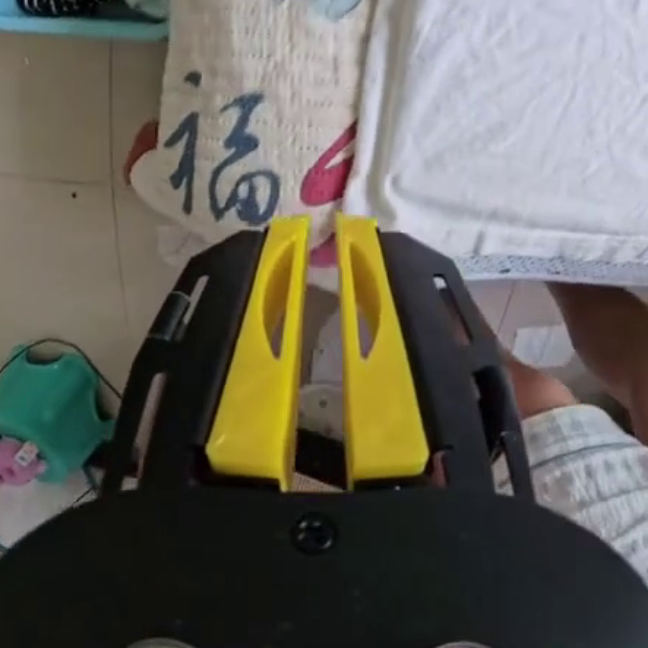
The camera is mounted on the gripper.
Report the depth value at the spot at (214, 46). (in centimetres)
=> 21.0 cm.
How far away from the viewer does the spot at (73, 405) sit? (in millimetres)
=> 993 mm.
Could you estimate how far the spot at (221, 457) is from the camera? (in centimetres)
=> 6.9 cm.
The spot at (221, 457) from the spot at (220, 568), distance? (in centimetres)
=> 2.1 cm.
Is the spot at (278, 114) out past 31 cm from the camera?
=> No.
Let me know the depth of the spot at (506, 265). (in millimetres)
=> 295 mm.
